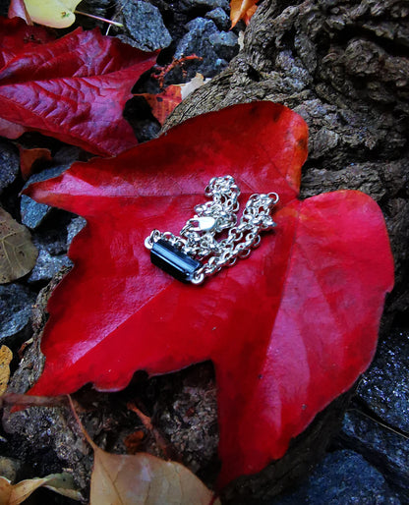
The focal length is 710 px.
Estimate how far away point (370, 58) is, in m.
0.280
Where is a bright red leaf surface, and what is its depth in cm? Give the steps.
Position in the image: (236, 311)
Edges: (27, 191), (375, 341)
Size in pixels = √((375 − 27)² + (341 − 191)²) = 379 px
Actual size ≈ 13.3 cm
Depth = focal length × actual size ÷ size in pixels = 710 × 13.3 ÷ 379 = 24.9 cm
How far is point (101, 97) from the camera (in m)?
0.345
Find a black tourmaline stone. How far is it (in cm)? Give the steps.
Position in the image: (173, 260)
Edges: (152, 247), (193, 273)
Size in pixels = √((193 − 152)² + (273 − 247)²) = 49 px
Actual size ≈ 1.8 cm
Depth = focal length × actual size ÷ size in pixels = 710 × 1.8 ÷ 49 = 26.1 cm
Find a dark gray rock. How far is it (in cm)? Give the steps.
Position in the image: (341, 483)
Edges: (265, 504), (384, 479)
Size in pixels = √((384 − 265)² + (504 − 479)²) = 122 px
Actual size ≈ 4.8 cm
Depth = focal length × actual size ÷ size in pixels = 710 × 4.8 ÷ 122 = 27.9 cm
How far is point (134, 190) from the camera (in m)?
0.270
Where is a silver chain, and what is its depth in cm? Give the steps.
Position in the image: (218, 223)
Edges: (147, 248), (275, 193)
Size in pixels = √((275 − 147)² + (248 − 193)²) = 139 px
Actual size ≈ 5.5 cm
Depth = focal length × actual size ÷ size in pixels = 710 × 5.5 ÷ 139 = 28.1 cm
